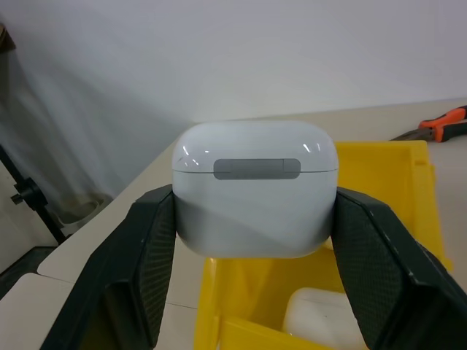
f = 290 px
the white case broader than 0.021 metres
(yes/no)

Yes.

